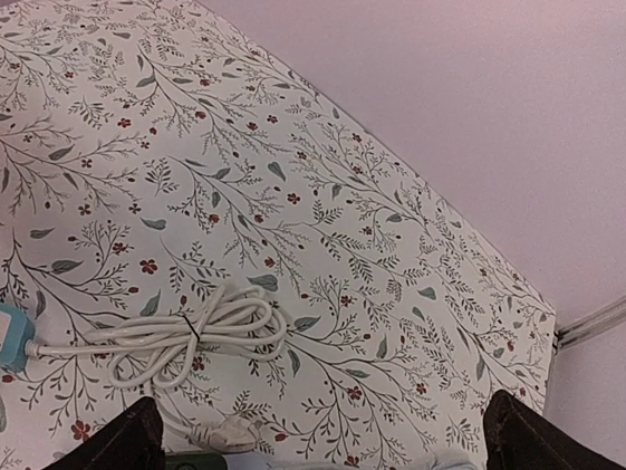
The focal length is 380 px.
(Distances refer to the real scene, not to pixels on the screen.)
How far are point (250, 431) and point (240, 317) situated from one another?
0.11m

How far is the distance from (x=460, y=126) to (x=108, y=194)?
0.49 m

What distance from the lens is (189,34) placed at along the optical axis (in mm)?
567

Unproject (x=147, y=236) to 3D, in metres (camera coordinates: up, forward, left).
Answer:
(-0.002, 0.362, 0.168)

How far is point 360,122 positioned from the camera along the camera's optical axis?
2.046ft

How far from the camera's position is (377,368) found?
15.60 inches

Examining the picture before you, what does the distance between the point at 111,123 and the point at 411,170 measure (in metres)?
0.47

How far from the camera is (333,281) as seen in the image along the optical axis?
17.03 inches

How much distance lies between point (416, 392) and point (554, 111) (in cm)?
41.5

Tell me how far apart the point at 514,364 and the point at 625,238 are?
10.68 inches

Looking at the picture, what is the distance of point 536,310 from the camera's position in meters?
0.58

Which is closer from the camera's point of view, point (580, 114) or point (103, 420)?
point (103, 420)

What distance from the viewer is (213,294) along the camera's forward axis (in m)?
0.36

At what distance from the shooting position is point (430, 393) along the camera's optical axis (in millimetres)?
407

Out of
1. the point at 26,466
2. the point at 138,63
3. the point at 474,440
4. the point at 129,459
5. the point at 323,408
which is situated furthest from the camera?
the point at 138,63

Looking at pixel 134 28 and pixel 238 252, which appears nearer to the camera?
pixel 238 252

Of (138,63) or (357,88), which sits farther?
(357,88)

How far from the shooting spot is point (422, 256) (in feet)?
1.71

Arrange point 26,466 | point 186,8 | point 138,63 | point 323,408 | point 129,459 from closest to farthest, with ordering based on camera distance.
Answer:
point 129,459
point 26,466
point 323,408
point 138,63
point 186,8

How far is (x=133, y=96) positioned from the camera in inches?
17.51

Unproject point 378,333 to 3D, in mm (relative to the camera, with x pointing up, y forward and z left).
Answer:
(-113, 422, -75)

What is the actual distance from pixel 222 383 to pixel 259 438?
0.06m

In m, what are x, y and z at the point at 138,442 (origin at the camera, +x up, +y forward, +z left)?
(-0.053, 0.080, 0.044)
